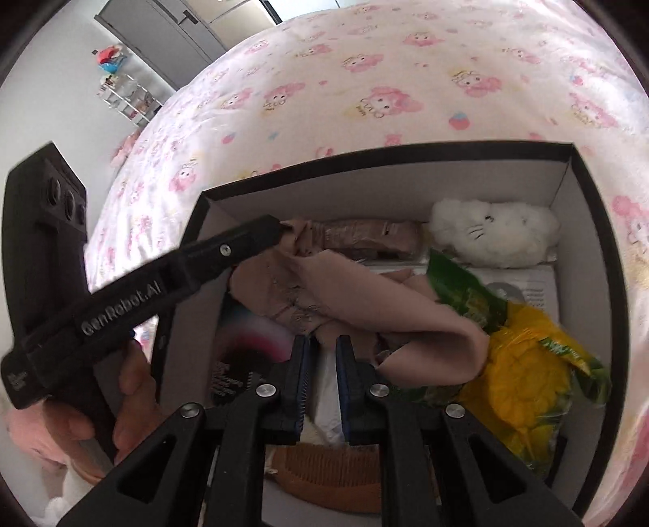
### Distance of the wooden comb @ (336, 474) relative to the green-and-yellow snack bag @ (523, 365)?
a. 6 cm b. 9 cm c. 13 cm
c. 13 cm

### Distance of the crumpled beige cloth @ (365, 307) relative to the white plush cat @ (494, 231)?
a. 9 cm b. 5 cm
a. 9 cm

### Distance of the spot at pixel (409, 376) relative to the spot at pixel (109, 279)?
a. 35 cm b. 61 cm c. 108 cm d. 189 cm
b. 61 cm

